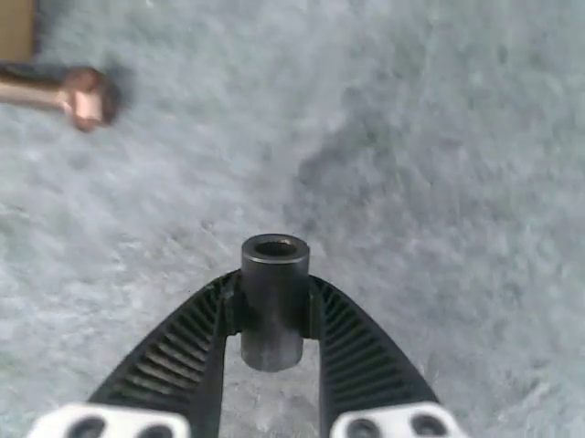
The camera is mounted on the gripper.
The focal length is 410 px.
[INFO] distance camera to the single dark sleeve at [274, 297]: 11.1 cm
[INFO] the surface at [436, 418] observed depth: 7.6 cm
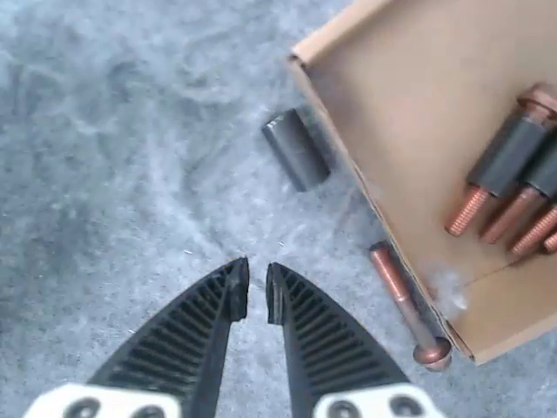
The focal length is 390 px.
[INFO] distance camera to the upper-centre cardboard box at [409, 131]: 18.9 cm
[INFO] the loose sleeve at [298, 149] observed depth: 17.9 cm
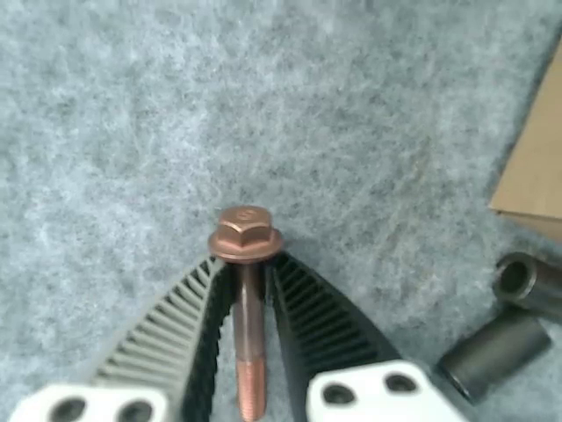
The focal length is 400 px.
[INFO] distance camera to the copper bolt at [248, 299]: 11.8 cm
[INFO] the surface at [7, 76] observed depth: 13.5 cm
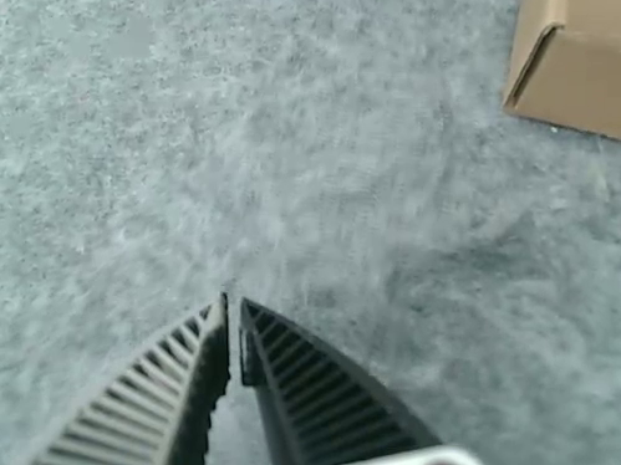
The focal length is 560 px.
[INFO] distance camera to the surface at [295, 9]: 22.2 cm
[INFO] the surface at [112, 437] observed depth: 8.4 cm
